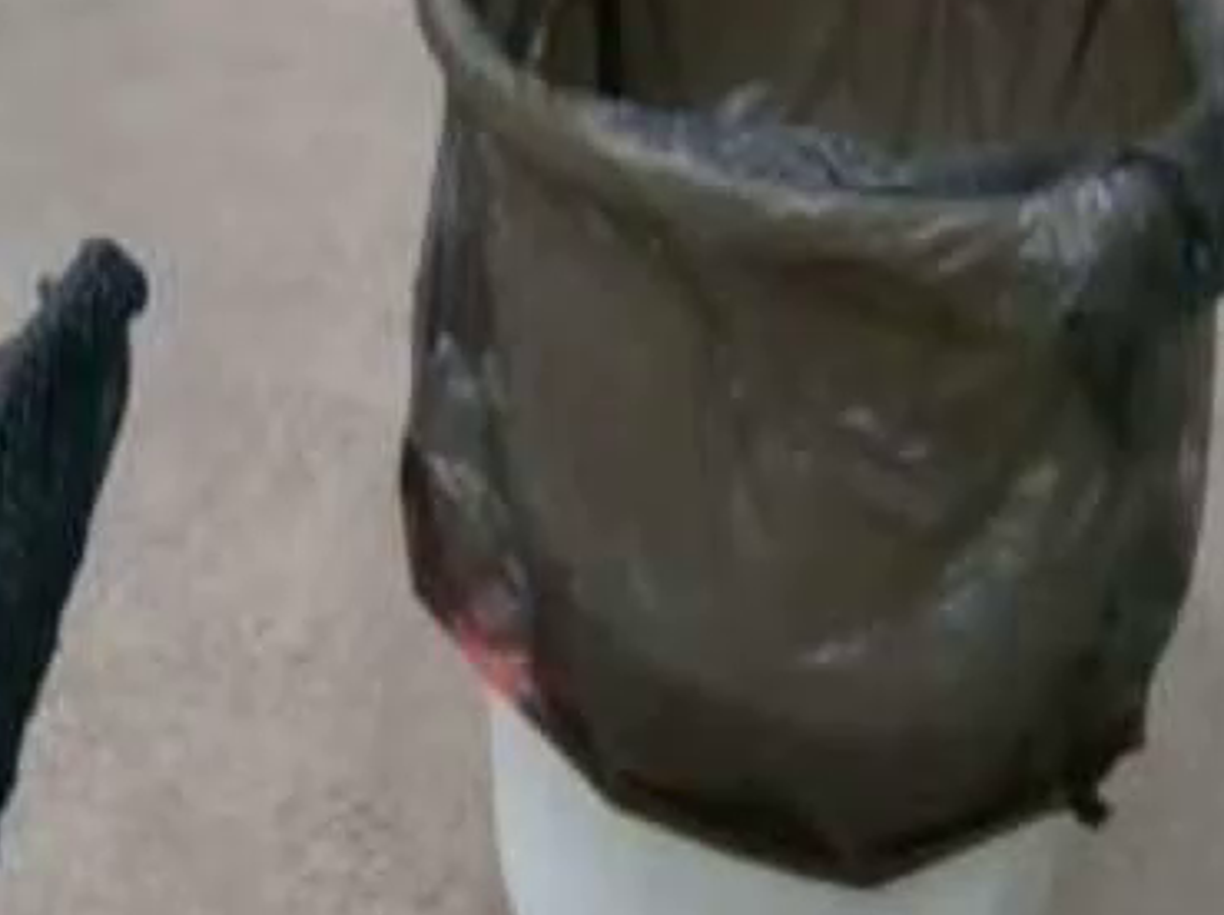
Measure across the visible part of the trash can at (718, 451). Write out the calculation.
Actual size ≈ 23.1 cm
Edge pixels: (406, 443), (1202, 464)
Size in the image = √((1202 − 406)² + (464 − 443)²) = 796 px
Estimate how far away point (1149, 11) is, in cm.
50.4
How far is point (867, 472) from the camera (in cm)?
39.9
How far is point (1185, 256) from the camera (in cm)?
37.9
